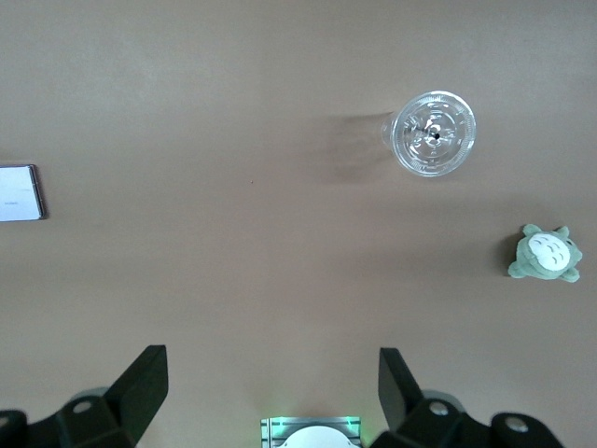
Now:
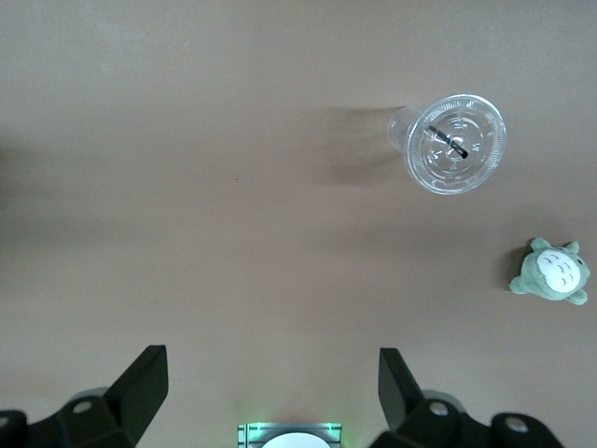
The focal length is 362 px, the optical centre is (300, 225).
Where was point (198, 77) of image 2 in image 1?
[217, 97]
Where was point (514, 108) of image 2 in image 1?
[491, 108]
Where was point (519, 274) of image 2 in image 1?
[515, 259]
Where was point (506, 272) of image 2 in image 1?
[503, 258]
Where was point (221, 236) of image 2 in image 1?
[240, 234]
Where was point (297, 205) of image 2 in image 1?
[306, 203]
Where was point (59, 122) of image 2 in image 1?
[104, 141]
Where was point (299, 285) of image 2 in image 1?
[312, 277]
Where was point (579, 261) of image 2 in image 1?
[569, 242]
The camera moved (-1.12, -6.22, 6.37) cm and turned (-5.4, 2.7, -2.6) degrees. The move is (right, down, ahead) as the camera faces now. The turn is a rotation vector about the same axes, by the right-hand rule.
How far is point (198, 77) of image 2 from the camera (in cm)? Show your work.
Match in image 1: (217, 97)
Lens distortion: small
With the camera's turn undone = (217, 97) rotated by (5.4, -2.7, 2.6) degrees = (202, 51)
Parallax in y = 51 - 77 = -26 px
Pixels from centre = 51 - 225 = -174 px
Depth = (focal length * move down - pixels from centre * move ahead) / parallax = (362 * (-6.22) - (-174) * 6.37) / (-26) = (-2251.64 - (-1108.38)) / (-26) = -1143.26 / (-26) = 44.0 cm
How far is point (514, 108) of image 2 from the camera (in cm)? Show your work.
Match in image 1: (491, 108)
Lens distortion: small
With the camera's turn undone = (491, 108) rotated by (5.4, -2.7, 2.6) degrees = (482, 81)
Parallax in x = 482 - 514 = -32 px
Pixels from centre = 482 - 300 = 182 px
Depth = (focal length * move right - pixels from centre * move ahead) / parallax = (362 * (-1.12) - 182 * 6.37) / (-32) = (-405.44 - 1159.34) / (-32) = -1564.78 / (-32) = 48.9 cm
